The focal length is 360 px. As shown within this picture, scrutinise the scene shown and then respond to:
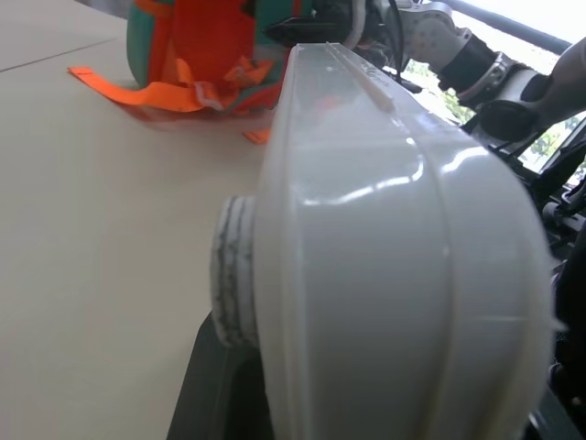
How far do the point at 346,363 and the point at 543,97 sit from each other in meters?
0.437

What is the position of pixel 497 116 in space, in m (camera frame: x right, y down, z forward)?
(0.229, -0.117, 0.400)

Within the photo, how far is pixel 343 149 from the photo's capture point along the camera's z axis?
0.061m

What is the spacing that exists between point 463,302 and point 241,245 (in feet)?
0.103

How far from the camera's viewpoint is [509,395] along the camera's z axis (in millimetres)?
50

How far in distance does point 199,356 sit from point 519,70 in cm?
46.2

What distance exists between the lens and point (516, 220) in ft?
0.162

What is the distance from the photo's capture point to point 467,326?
4.8 cm

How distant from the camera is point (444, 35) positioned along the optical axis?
1.246 feet

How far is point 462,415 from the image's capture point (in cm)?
5.2

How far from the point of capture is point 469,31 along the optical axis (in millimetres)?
388

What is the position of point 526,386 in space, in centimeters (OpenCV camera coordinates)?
(3.2, 2.3, 5.0)

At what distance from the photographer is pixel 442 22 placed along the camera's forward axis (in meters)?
0.374

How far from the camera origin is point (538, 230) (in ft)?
0.159

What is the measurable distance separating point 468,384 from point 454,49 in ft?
1.393

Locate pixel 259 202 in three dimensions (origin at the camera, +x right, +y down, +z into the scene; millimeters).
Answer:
(-5, -3, 55)

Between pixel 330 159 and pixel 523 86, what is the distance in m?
0.429
